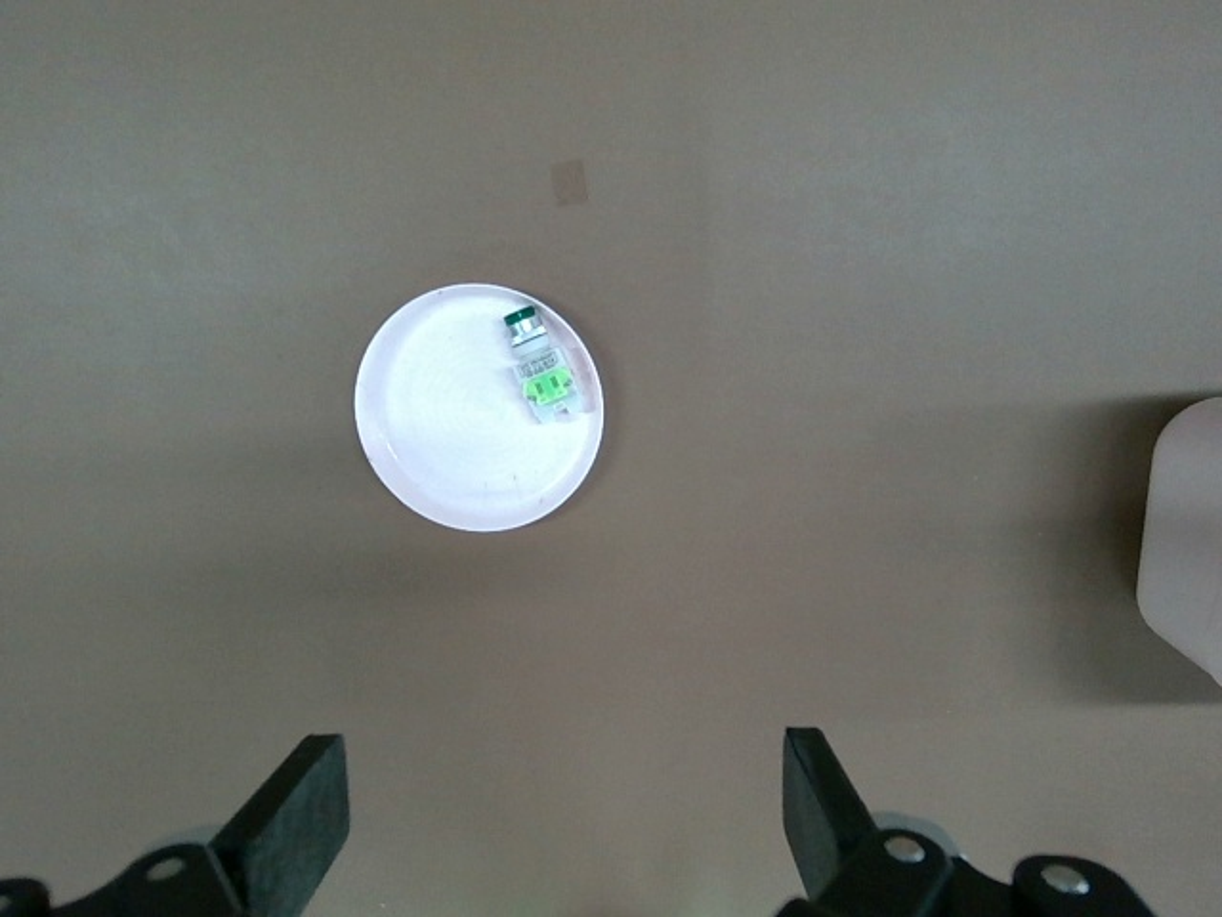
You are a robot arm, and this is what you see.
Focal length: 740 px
> need width of the plate at (455, 444)
18.4 centimeters
> Guess how far the plate at (455, 444) is from the lens.
56.5 centimeters
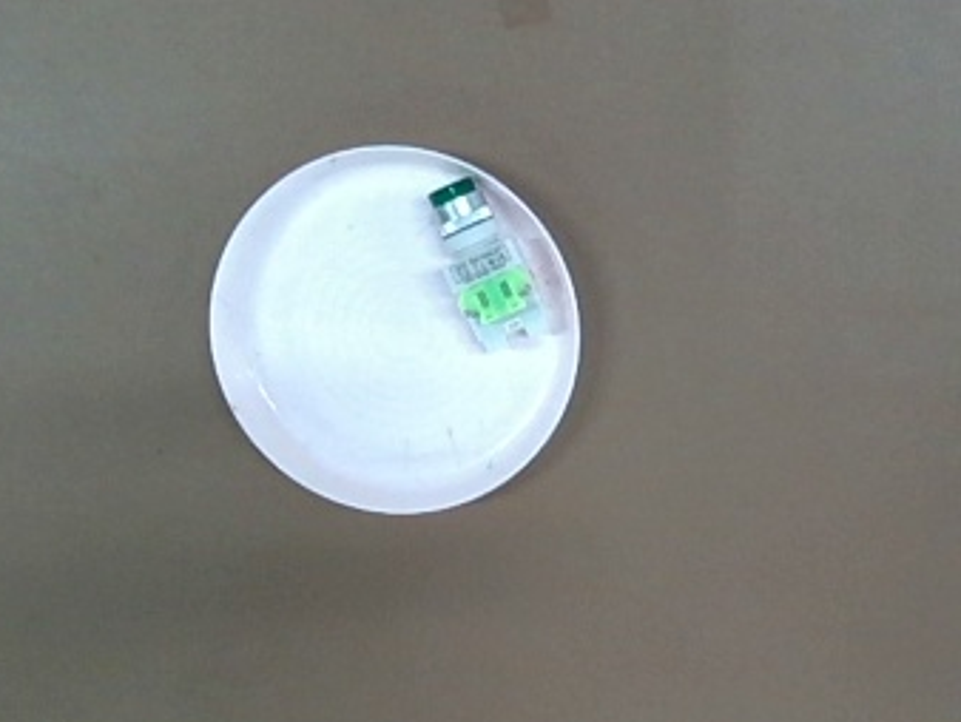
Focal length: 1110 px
> Guess how far the plate at (359, 379) is from the lens.
56.5 centimeters
